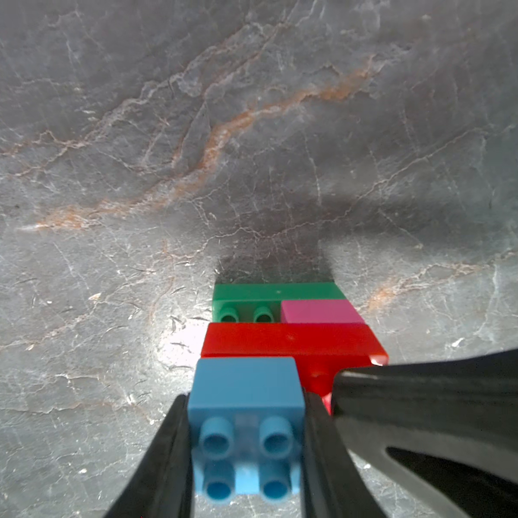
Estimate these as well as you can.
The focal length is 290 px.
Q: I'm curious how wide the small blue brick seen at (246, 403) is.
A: 1.2 inches
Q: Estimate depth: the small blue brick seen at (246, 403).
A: 3.1 inches
